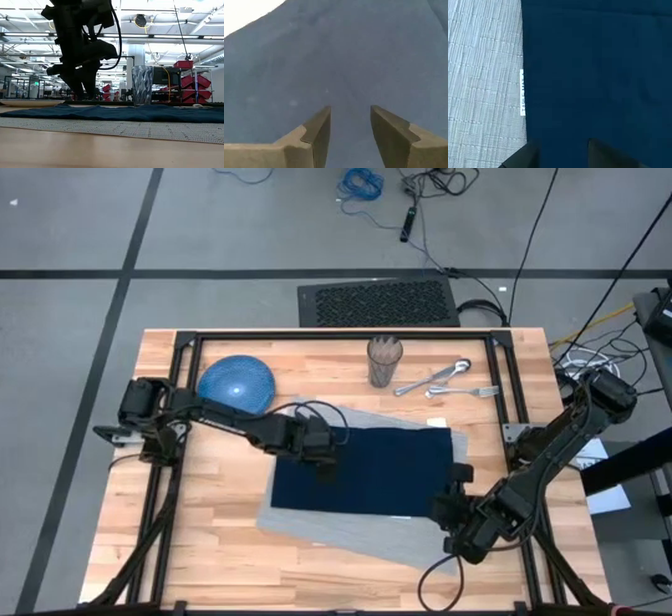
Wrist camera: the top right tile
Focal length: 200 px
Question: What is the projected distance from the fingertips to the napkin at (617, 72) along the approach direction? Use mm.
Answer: 131 millimetres.

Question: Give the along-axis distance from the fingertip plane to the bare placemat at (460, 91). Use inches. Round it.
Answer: 4 inches.

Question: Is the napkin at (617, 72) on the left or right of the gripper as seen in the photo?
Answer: Right.

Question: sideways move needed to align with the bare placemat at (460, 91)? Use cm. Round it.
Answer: Left: 9 centimetres.

